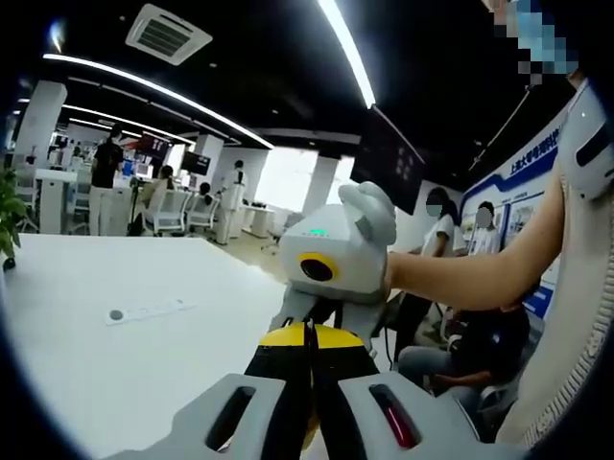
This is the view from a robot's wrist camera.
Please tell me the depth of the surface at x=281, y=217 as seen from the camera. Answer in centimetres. That's 515.9 cm.
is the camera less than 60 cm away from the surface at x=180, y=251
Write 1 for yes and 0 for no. 0
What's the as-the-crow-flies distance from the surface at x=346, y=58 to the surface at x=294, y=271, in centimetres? roughly 209.9 cm
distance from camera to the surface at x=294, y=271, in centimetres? Somewhere near 14.7 cm.
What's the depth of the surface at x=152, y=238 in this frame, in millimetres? I'd say 832 mm.
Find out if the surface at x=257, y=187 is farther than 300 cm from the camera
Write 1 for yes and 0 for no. 1
